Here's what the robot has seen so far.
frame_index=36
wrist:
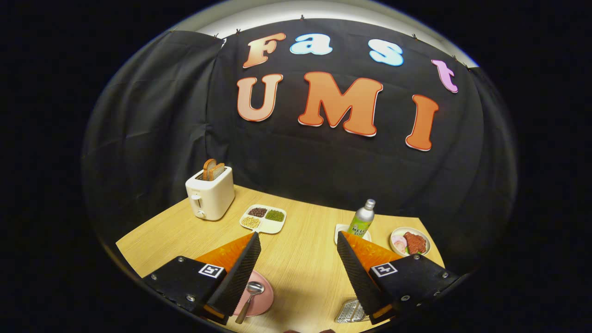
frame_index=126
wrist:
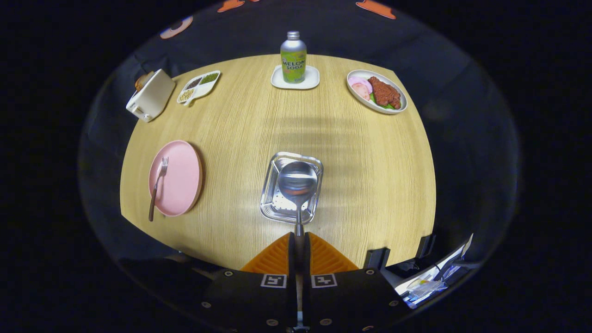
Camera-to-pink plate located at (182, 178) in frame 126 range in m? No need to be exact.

0.29

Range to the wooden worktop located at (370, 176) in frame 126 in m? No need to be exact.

0.30

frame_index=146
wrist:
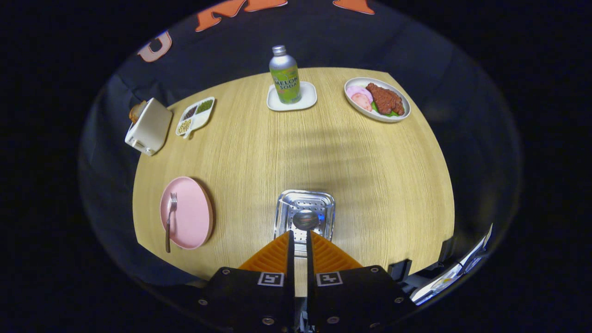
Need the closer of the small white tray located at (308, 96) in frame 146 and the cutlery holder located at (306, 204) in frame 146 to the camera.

cutlery holder

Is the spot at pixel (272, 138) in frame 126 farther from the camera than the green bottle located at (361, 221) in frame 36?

no

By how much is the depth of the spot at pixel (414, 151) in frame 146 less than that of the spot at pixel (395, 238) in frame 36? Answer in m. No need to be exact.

0.15

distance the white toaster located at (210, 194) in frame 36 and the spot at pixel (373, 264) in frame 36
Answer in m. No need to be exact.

0.51

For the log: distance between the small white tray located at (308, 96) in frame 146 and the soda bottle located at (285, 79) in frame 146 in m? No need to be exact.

0.11

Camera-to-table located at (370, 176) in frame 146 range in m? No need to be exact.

0.28

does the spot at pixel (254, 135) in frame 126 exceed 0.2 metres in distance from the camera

yes

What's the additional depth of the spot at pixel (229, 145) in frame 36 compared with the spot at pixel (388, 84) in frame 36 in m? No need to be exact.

0.40

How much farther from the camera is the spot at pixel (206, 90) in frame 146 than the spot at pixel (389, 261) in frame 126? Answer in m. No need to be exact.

0.24

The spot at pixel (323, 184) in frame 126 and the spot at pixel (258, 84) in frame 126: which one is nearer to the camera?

spot at pixel (323, 184) in frame 126

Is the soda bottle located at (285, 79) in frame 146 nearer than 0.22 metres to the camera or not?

no

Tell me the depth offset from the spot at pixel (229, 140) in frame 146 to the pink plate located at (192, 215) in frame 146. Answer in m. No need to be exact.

-0.07

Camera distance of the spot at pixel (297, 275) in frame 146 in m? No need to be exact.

0.24

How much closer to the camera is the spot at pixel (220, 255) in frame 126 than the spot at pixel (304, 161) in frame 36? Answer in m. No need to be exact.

0.50

